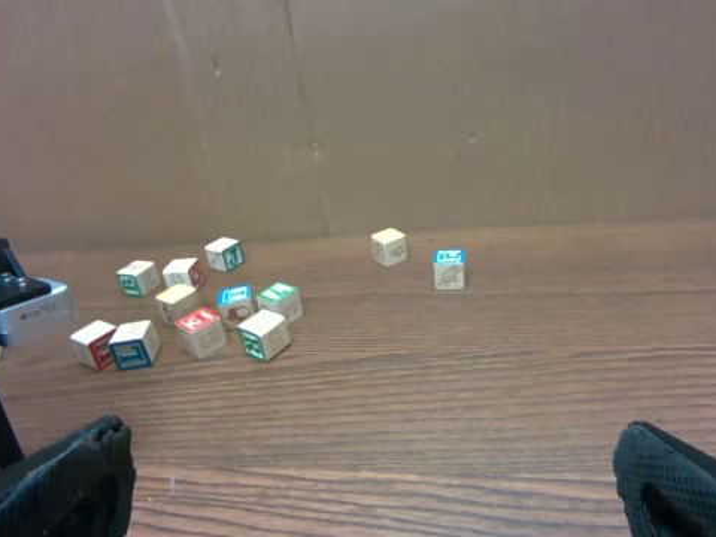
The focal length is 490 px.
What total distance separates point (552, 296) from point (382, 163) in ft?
0.862

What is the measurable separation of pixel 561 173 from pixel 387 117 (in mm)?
216

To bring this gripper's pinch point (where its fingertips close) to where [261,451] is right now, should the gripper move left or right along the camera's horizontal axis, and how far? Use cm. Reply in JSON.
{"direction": "left", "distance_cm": 6.9}

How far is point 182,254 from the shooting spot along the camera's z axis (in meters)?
0.671

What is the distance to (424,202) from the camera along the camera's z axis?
60.5 centimetres

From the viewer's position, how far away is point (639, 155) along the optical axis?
53.0cm

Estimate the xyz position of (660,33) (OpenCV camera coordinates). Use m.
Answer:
(0.310, -0.241, 0.473)

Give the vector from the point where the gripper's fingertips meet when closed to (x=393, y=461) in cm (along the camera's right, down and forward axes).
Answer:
(1.7, 8.8, 21.2)

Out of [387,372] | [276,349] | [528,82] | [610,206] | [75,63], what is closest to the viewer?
[387,372]

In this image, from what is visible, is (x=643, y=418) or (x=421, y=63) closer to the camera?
(x=643, y=418)

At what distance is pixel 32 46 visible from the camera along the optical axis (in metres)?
0.615

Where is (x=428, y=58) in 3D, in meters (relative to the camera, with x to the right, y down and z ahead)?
(0.079, -0.231, 0.527)

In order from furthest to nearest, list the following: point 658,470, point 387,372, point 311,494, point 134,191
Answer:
point 134,191 > point 387,372 > point 311,494 > point 658,470

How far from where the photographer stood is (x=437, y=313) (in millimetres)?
447

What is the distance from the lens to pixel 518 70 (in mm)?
515

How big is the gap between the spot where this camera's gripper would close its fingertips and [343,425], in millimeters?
257

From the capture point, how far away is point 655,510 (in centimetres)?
8.3

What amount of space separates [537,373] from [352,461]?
153 mm

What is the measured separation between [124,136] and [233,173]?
15.1 centimetres

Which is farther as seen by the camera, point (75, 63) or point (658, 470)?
point (75, 63)

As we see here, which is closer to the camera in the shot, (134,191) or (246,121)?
(246,121)

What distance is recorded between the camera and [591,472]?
0.276m

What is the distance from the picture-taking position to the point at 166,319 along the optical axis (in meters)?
0.496

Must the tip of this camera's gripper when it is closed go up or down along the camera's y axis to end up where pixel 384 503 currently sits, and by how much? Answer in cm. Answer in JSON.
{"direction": "down", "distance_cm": 10.2}

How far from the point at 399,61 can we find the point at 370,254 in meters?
0.221

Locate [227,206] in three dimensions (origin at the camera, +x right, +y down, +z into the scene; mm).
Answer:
(-175, -84, 664)

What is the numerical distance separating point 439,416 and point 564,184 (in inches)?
14.16
